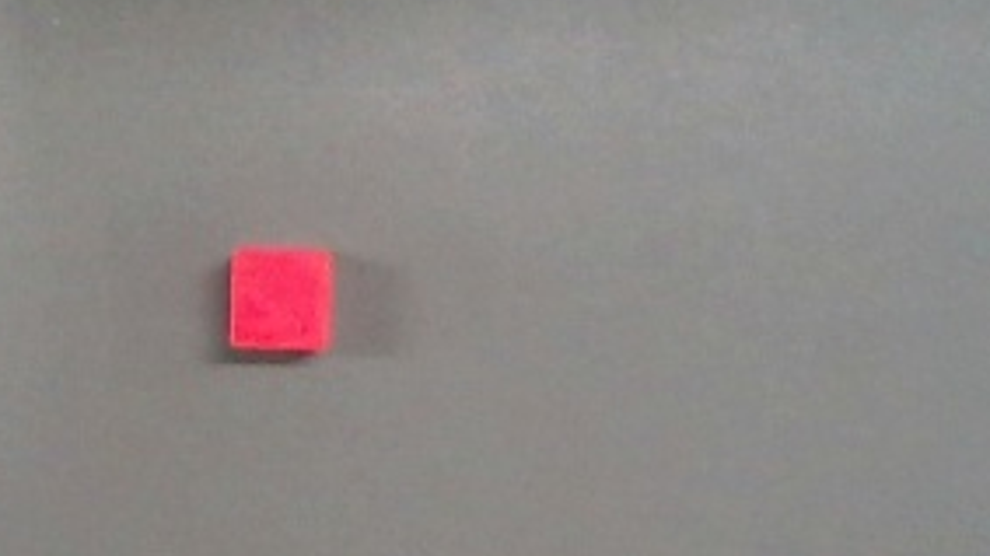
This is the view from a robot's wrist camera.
The red cube measures 3.7 centimetres across.
The depth of the red cube is 51.5 centimetres.
